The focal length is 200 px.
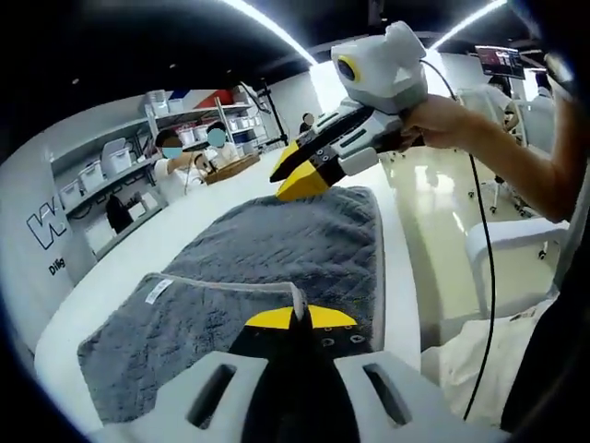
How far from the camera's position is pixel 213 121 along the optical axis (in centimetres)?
336.4

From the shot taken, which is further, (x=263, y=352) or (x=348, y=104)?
(x=348, y=104)

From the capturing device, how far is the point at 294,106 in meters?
4.767

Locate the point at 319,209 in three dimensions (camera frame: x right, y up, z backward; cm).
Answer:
(3.2, 1.7, -29.0)

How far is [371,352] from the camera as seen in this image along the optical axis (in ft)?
0.197

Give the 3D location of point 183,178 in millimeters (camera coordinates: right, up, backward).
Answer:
(-897, 335, -1319)

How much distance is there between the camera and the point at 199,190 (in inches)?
41.42

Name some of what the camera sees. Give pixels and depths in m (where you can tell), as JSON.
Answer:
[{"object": "wooden box", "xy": [231, 168], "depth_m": 1.046}, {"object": "white label", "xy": [158, 290], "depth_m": 0.215}, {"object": "white chair", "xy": [507, 240]}, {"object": "grey towel", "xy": [277, 240], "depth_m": 0.252}, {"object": "white table", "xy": [138, 249], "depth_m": 0.470}]

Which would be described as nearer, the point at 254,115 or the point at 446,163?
the point at 446,163

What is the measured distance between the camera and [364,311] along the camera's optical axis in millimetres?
122

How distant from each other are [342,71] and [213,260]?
276 millimetres

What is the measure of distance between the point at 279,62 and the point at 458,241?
5.084m

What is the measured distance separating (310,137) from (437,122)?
0.136 metres

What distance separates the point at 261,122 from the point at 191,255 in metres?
4.839

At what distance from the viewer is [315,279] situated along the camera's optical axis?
16.7 centimetres

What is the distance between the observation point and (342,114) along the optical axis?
0.599 feet

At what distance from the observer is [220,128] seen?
198.3 cm

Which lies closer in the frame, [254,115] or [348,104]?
[348,104]
